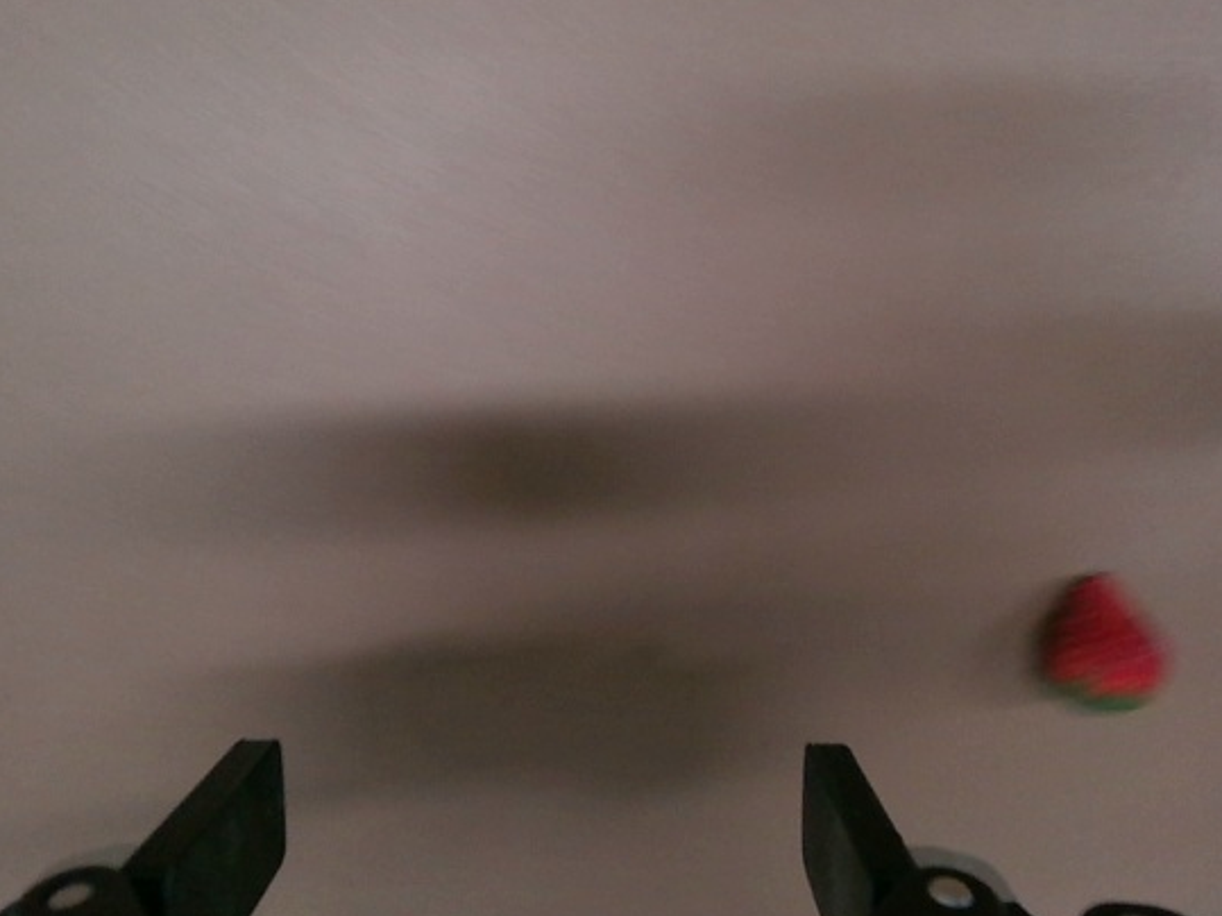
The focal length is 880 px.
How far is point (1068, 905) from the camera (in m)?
0.283
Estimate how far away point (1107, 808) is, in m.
0.280
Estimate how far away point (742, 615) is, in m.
0.250
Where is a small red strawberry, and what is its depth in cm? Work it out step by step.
Position in the image: (1105, 658)
Edge pixels: (1053, 681), (1142, 619)
Size in the image = √((1142 − 1053)² + (681 − 619)²) = 108 px
Actual size ≈ 3.1 cm
Distance = focal length × actual size ÷ size in the image = 880 × 3.1 ÷ 108 = 25.3 cm
